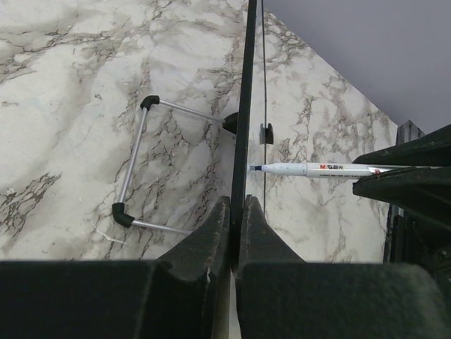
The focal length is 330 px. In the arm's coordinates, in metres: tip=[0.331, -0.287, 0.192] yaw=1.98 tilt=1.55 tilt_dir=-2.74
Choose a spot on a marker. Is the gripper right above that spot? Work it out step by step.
Marker: pixel (294, 169)
Where the gripper would land: (141, 300)
Gap right in the picture ~ 0.050 m
Gap up in the picture ~ 0.050 m
Picture right, in the arm's axes = (cos(yaw), sin(yaw)) = (cos(1.98), sin(1.98)) = (-0.398, 0.917)
Picture up, in the arm's axes = (-sin(yaw), cos(yaw)) = (-0.917, -0.398)
Move = gap right * picture right + gap up * picture up = 0.050 * (-0.398, 0.917) + 0.050 * (-0.917, -0.398) = (-0.066, 0.026) m
Target = tip + move = (0.331, -0.287) + (-0.066, 0.026) = (0.265, -0.261) m
Distance to move = sqrt((-0.066)**2 + 0.026**2) = 0.071 m
Lined up (within 0.02 m)? 0.071 >= 0.02, so no
